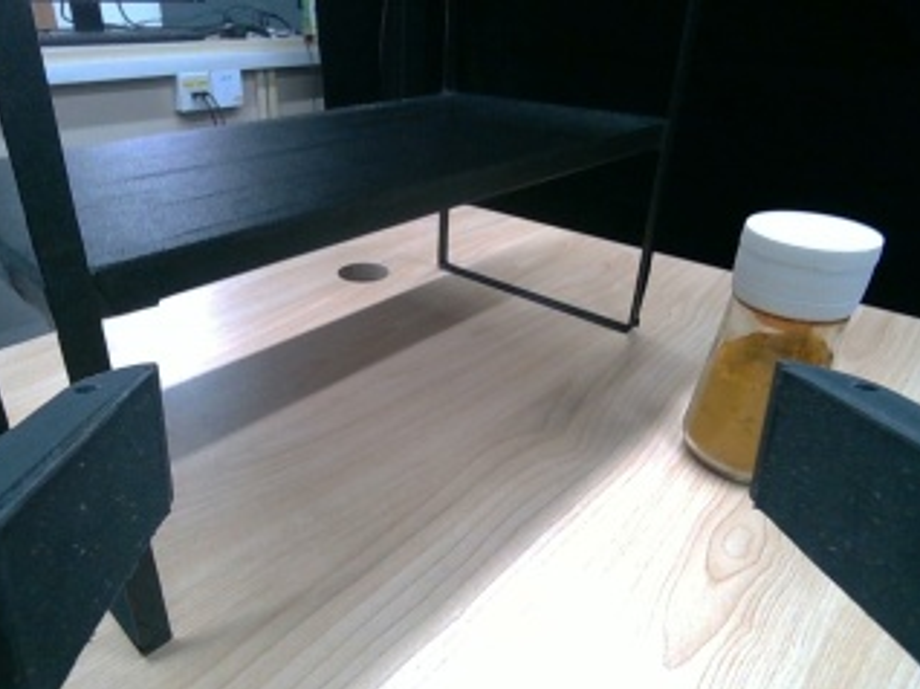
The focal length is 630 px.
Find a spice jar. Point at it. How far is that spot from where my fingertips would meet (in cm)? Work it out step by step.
Where the fingertips would meet: at (444, 390), depth ≈ 11.4 cm
Spice jar: at (811, 253), depth ≈ 33.5 cm
Forward = object depth - fingertip depth = 33.5 - 11.4 = 22.1 cm
Right of the fingertips ≈ 21.6 cm
Down from the fingertips ≈ -5.9 cm
Distance = √(forward² + right² + down²) = √(22.1² + 21.6² + (-5.9)²) = 31.5 cm
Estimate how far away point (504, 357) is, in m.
0.534
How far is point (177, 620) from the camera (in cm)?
29.6
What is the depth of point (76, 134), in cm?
145.6
